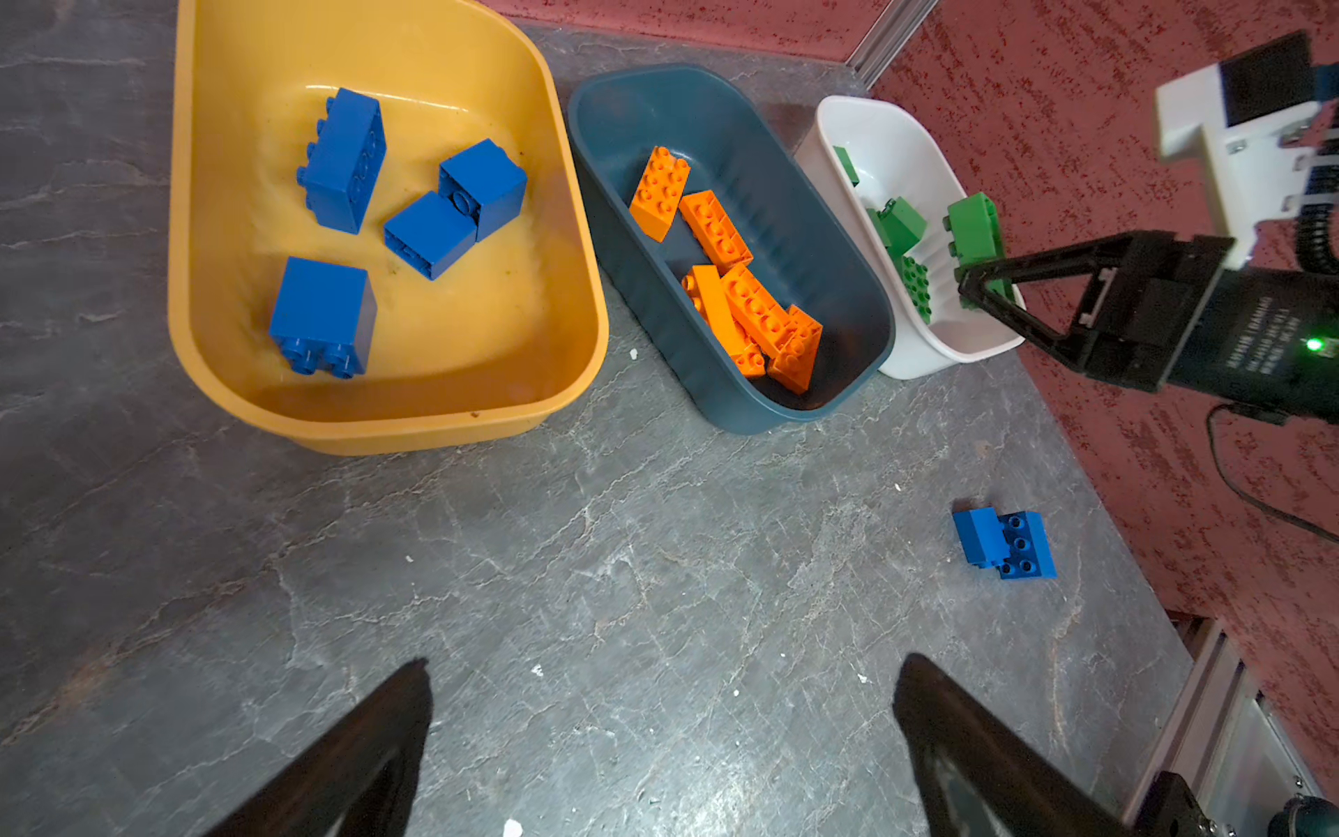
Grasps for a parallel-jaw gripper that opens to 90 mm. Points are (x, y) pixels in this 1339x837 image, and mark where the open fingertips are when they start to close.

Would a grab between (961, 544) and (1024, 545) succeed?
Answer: Yes

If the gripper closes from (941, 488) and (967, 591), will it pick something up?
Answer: No

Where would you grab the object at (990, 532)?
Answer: [[975, 490], [1002, 589]]

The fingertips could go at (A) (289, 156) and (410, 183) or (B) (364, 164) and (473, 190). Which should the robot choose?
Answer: A

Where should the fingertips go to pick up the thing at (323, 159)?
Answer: [[300, 163], [393, 192]]

